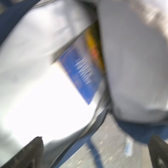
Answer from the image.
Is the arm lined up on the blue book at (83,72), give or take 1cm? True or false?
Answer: False
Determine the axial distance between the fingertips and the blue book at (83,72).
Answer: About 0.133m
